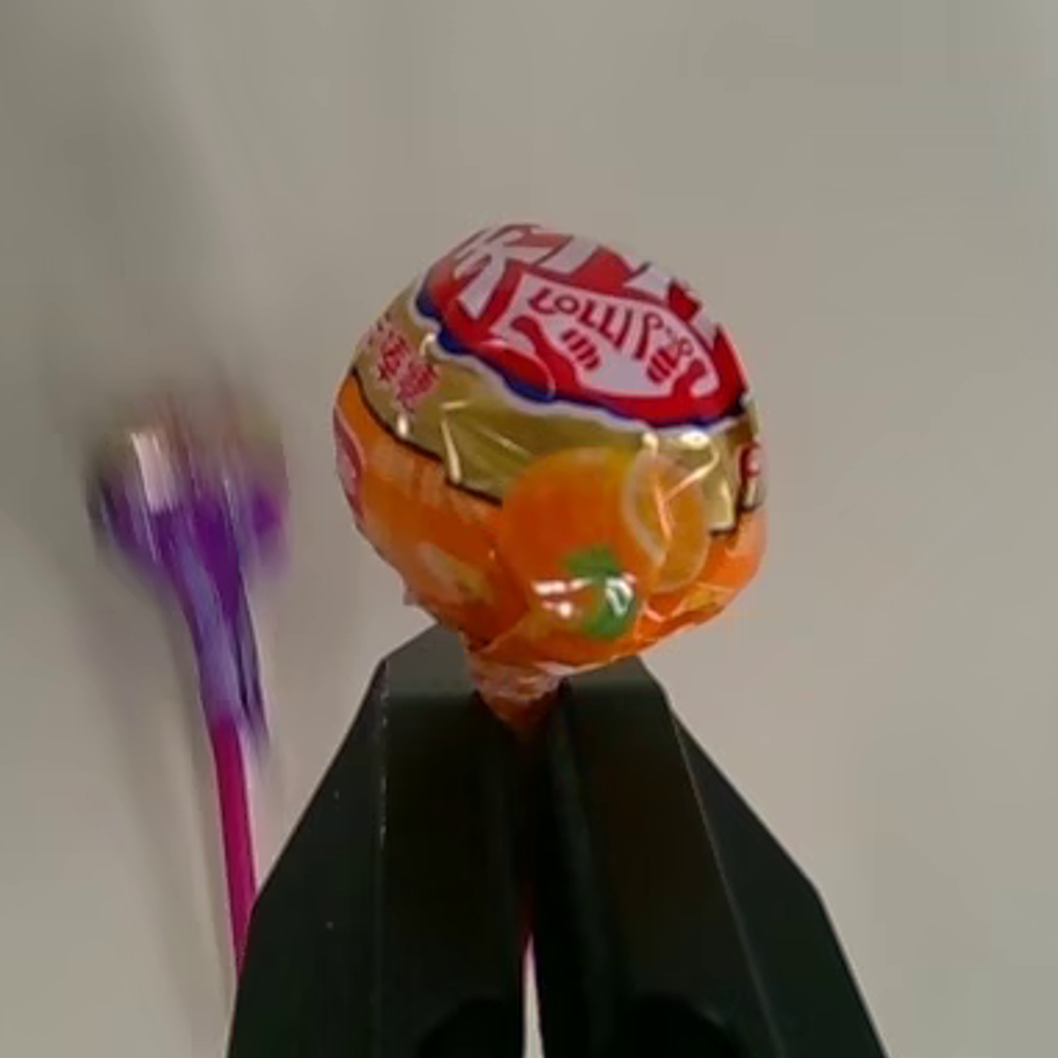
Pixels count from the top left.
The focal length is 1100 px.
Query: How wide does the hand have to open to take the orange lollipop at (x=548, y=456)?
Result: Probably around 2.8 centimetres.
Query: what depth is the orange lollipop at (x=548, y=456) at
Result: About 6.7 centimetres from the camera.
